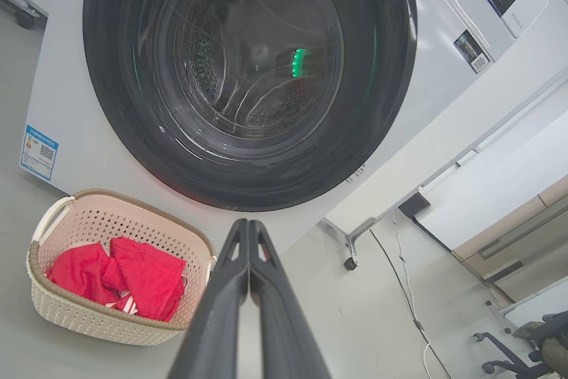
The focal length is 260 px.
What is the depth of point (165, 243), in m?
0.503
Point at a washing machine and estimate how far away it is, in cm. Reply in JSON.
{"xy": [225, 108], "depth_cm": 45.7}
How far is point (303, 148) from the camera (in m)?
0.430
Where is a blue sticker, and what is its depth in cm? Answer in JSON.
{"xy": [39, 150], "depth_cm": 49.1}
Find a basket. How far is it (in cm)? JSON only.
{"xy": [102, 216], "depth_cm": 45.5}
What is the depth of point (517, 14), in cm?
33.4
